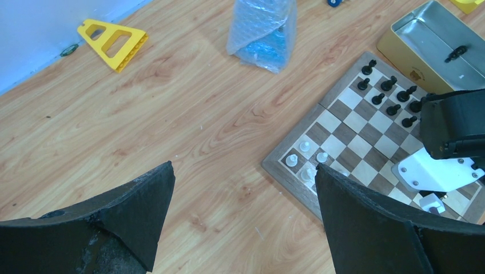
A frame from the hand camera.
distance, fingertips to the black pawn near column 408, row 121	36.4 centimetres
measured depth of the white pawn near column 291, row 159	38.2 centimetres
range to the board near column 348, row 128	40.1 centimetres
the board near column 348, row 128 horizontal side vs hand	Right
the white pawn near column 291, row 159 side relative to gripper (left/right)	Right
